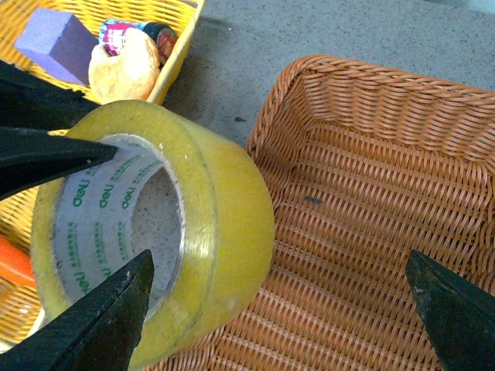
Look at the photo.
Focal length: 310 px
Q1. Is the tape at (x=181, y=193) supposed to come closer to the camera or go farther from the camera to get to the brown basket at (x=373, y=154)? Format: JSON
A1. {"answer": "farther"}

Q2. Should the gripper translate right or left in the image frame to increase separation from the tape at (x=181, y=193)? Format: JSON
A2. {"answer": "right"}

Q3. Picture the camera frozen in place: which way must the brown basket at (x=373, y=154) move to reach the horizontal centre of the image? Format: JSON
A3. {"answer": "left"}

